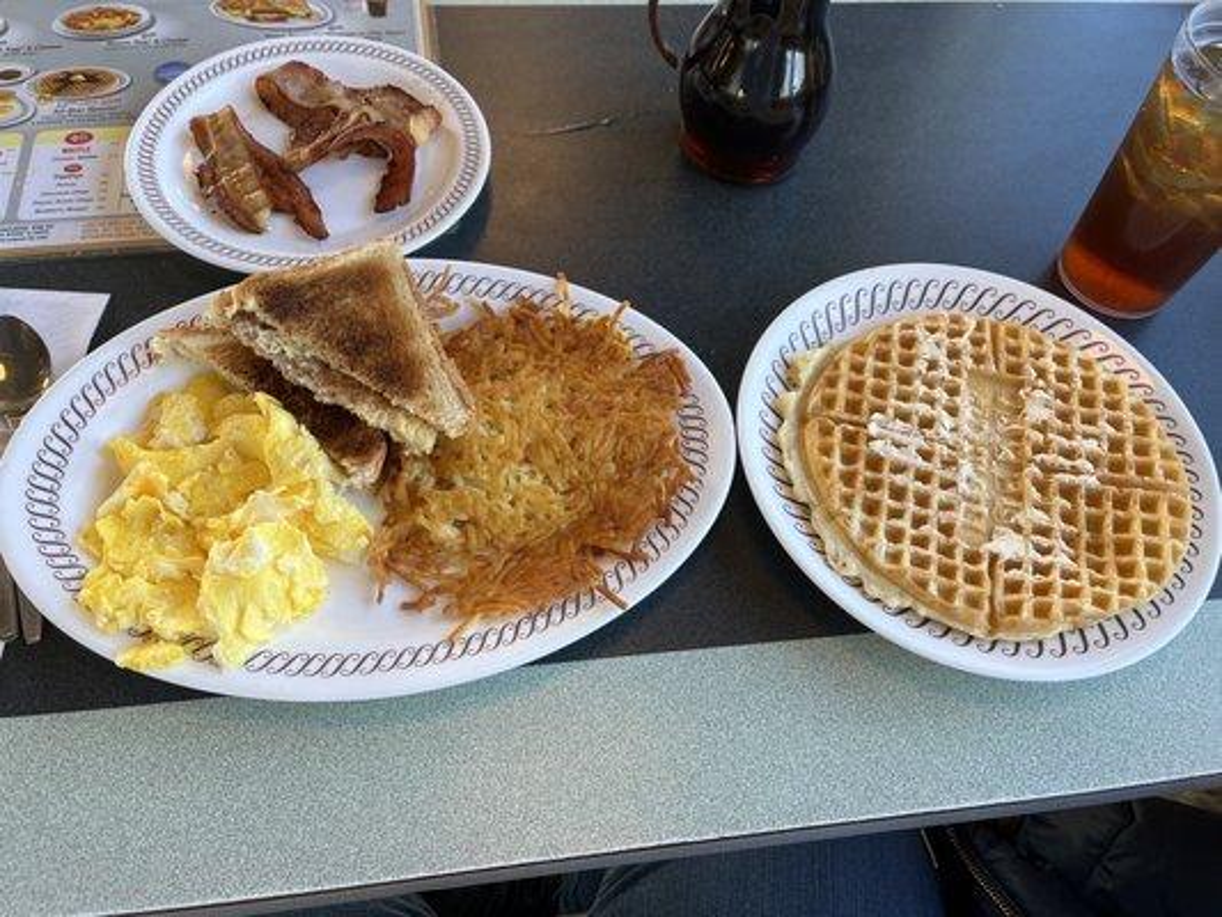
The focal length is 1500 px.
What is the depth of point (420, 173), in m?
0.790
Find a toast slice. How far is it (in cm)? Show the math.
Location: (354, 342)
Endpoints: (248, 278), (471, 413)
Size in pixels = sqrt((471 - 248)^2 + (413 - 278)^2) = 261 px
Actual size: about 11.4 cm
Distance = focal length * actual size / size in pixels = 1500 * 11.4 / 261 = 65.5 cm
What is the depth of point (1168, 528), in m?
0.660
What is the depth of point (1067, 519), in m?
0.670
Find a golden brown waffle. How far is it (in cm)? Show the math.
Location: (984, 475)
Endpoints: (782, 397), (1181, 549)
Size in pixels = sqrt((1181 - 782)^2 + (549 - 397)^2) = 427 px
Actual size: about 19.2 cm
Distance = focal length * actual size / size in pixels = 1500 * 19.2 / 427 = 67.4 cm
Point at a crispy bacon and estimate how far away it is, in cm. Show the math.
Location: (349, 124)
Endpoints: (255, 81), (413, 152)
Size in pixels = sqrt((413 - 255)^2 + (152 - 81)^2) = 173 px
Actual size: about 9.1 cm
Distance = focal length * actual size / size in pixels = 1500 * 9.1 / 173 = 78.9 cm
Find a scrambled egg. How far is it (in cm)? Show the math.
Location: (216, 528)
Endpoints: (122, 663), (292, 416)
Size in pixels = sqrt((292 - 122)^2 + (663 - 416)^2) = 300 px
Actual size: about 12.2 cm
Distance = focal length * actual size / size in pixels = 1500 * 12.2 / 300 = 61.0 cm
